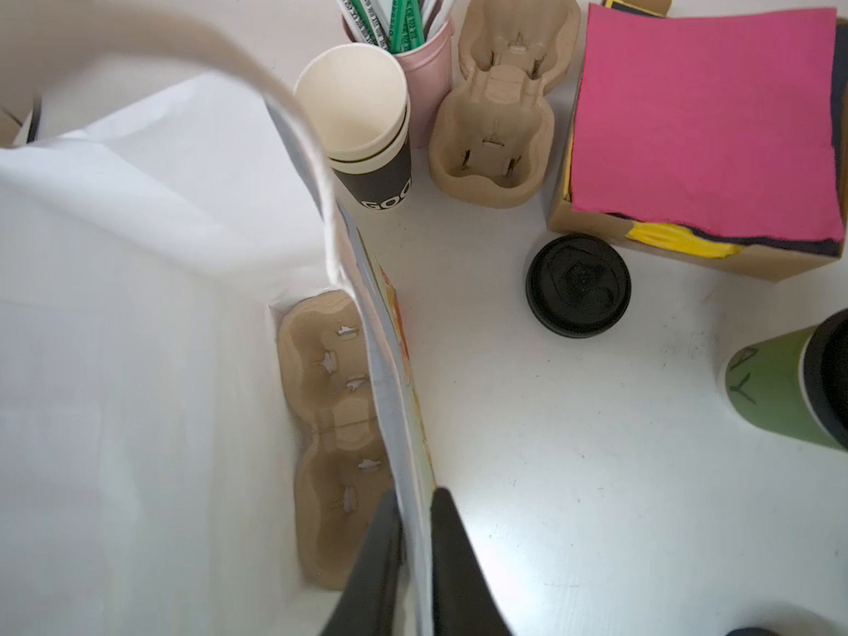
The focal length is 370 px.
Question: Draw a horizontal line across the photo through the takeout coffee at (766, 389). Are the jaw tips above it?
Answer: No.

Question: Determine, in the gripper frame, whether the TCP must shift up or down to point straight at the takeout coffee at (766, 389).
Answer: Down.

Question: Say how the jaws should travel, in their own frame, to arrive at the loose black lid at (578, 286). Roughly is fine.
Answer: 14 cm to the right / 5 cm down / 23 cm forward.

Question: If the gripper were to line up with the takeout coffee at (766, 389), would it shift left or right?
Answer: Right.

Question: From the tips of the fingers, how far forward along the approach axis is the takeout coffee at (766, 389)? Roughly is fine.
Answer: 14 cm.

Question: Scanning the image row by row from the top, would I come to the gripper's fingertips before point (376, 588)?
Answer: Yes.

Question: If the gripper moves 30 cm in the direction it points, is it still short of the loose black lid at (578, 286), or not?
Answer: No.

